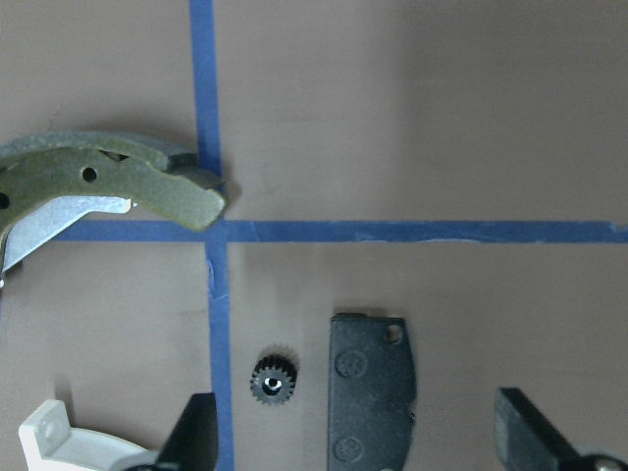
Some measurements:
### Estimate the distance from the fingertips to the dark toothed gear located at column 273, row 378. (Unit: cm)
My estimate: 7 cm.

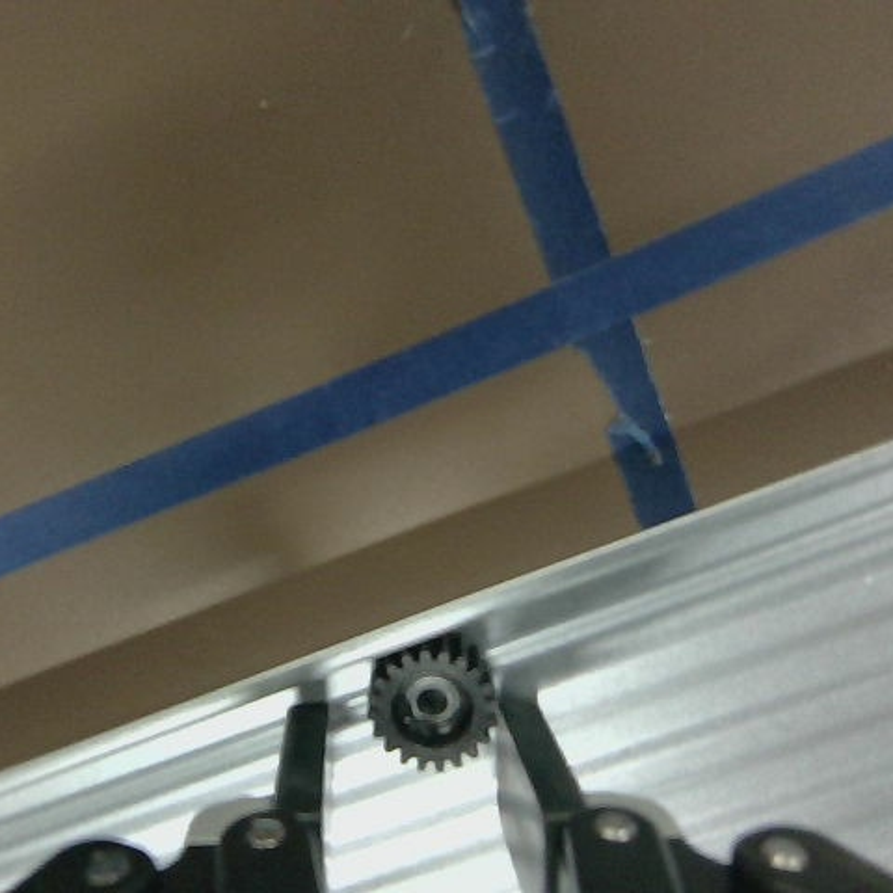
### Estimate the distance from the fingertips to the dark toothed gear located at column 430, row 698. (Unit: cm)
My estimate: 2 cm.

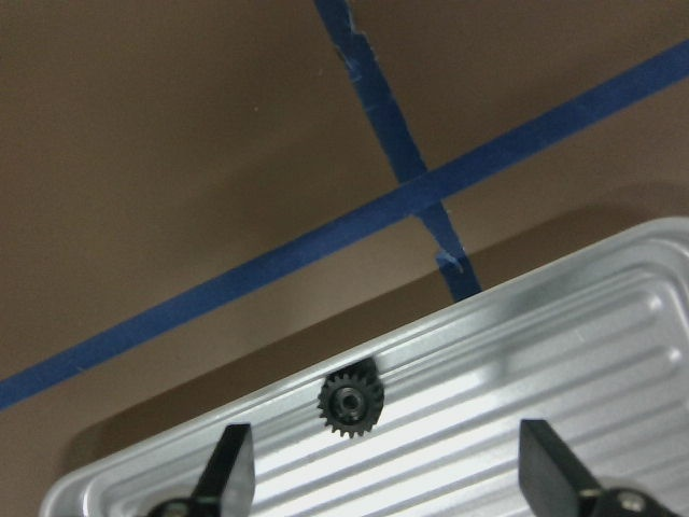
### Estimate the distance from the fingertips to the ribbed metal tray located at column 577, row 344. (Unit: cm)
My estimate: 7 cm.

